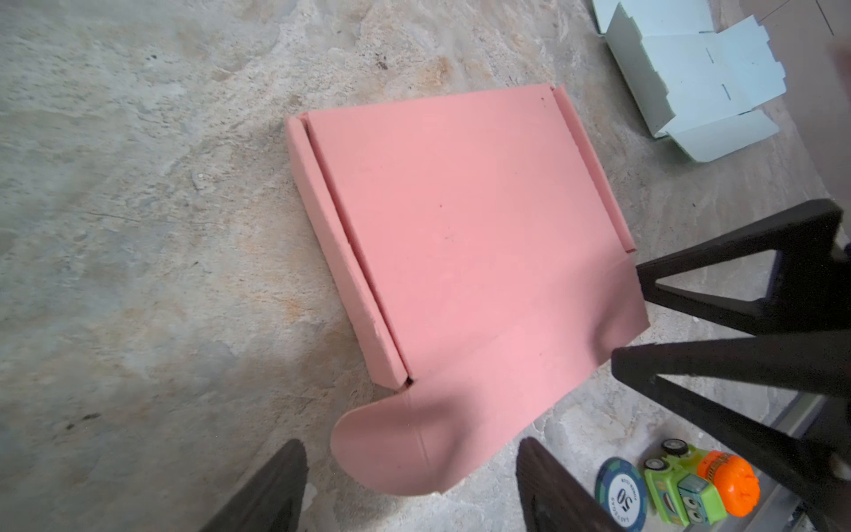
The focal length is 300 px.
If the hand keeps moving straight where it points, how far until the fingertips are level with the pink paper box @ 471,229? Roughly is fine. 6 cm
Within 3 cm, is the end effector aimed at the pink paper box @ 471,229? nope
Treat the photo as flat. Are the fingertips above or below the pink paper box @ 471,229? below
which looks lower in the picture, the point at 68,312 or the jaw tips the jaw tips
